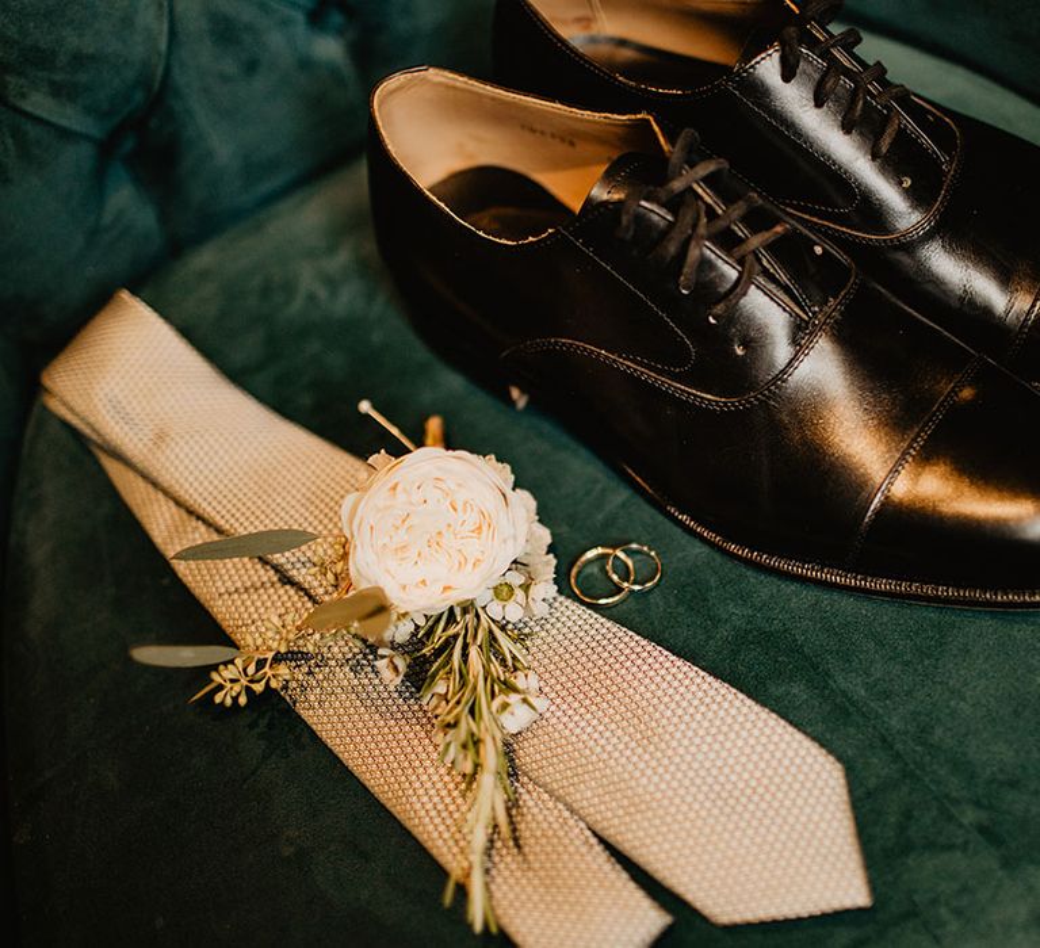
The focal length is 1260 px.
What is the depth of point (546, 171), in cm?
53.1
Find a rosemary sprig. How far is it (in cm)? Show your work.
Pixel: (475, 727)
Edges: (467, 603), (492, 931)
Span in pixels = √((492 - 467)² + (931 - 603)²) = 329 px
Real span ≈ 10.8 cm
Depth = focal length × real span / span in pixels = 1260 × 10.8 / 329 = 41.4 cm
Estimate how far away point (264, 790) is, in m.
0.439
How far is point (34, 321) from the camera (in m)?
0.538
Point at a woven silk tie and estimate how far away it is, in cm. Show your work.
Pixel: (592, 672)
Edges: (50, 367), (802, 916)
Span in pixels = √((802 - 50)² + (916 - 367)²) = 931 px
Real span ≈ 31.6 cm
Depth = focal length × real span / span in pixels = 1260 × 31.6 / 931 = 42.8 cm
